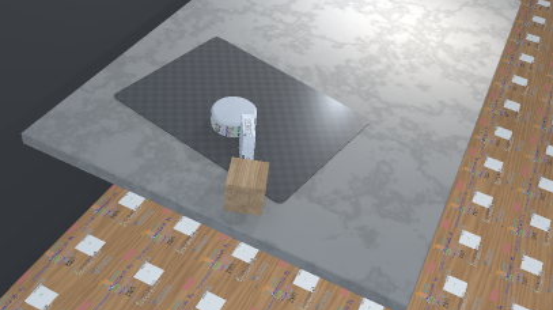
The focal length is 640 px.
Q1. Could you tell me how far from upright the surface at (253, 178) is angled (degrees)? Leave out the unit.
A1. 90

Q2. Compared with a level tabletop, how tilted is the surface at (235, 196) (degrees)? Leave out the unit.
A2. 90

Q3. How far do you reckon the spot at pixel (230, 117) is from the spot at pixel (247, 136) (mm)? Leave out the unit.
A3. 111

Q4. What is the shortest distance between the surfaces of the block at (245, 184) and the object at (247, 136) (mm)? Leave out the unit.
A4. 35

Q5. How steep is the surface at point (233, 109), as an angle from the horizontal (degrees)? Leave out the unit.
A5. 0

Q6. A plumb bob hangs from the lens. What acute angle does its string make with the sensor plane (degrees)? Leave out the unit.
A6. 44

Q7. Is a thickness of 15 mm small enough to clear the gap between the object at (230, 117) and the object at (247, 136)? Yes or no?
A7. yes

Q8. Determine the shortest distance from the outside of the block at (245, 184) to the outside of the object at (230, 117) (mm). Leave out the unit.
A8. 112

